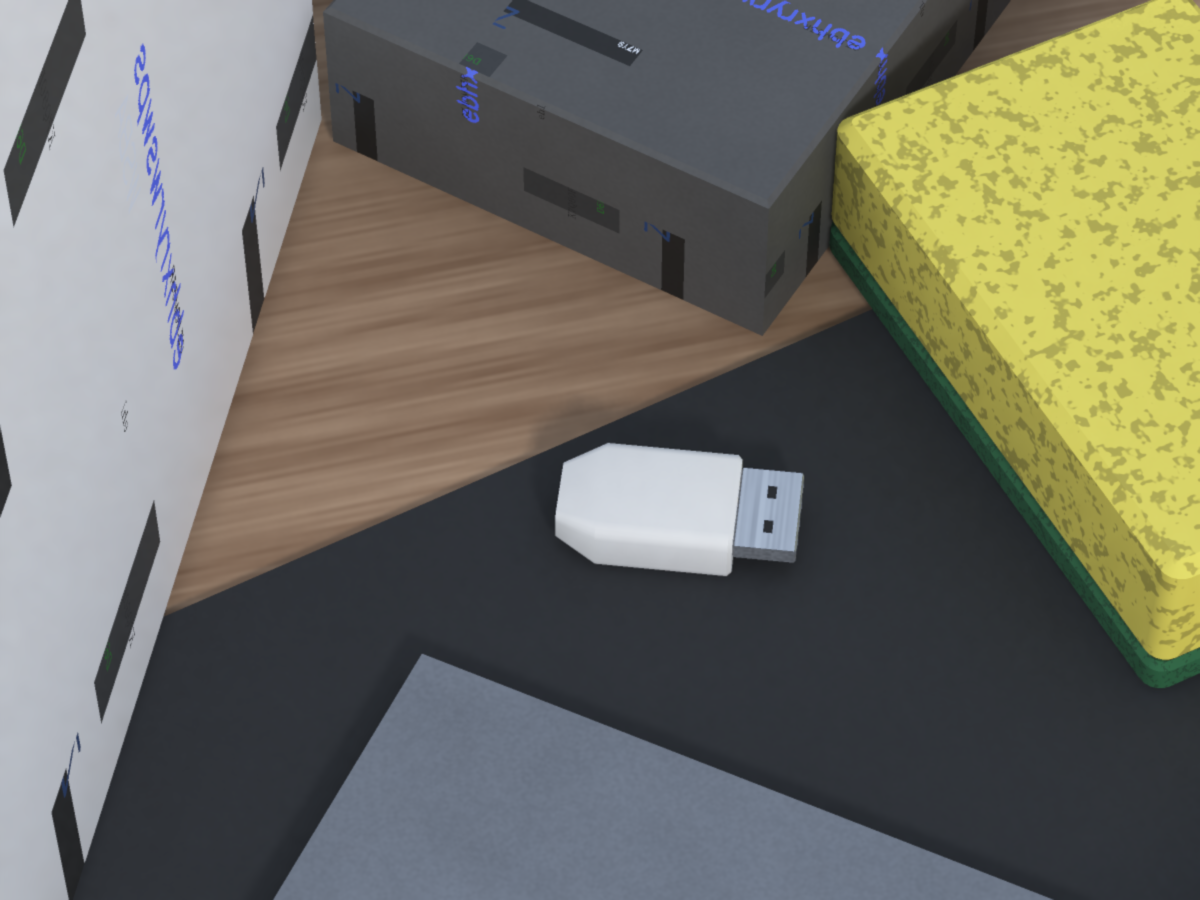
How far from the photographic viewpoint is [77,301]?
488 mm

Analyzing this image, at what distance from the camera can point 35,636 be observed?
19.37 inches

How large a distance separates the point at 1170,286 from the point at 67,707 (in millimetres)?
167

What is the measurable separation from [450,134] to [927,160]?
7.4 centimetres

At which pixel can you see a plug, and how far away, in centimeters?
[676, 509], 56.3 centimeters

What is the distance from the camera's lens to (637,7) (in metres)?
0.60

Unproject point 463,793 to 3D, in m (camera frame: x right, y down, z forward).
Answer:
(-0.019, 0.047, 0.539)

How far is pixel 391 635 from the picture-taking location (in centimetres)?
56.1

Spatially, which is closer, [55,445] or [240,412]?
[55,445]

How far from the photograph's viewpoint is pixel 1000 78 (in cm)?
58.7

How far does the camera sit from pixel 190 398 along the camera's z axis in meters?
0.56

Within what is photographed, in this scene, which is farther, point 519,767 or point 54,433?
point 519,767

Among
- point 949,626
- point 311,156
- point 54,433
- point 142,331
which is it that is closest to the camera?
point 54,433

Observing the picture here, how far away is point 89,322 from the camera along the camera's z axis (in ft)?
1.62

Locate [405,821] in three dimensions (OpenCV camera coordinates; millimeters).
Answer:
(-26, 50, 537)

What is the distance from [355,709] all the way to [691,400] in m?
0.07

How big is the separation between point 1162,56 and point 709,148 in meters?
0.07

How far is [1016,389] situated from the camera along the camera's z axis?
1.828 feet
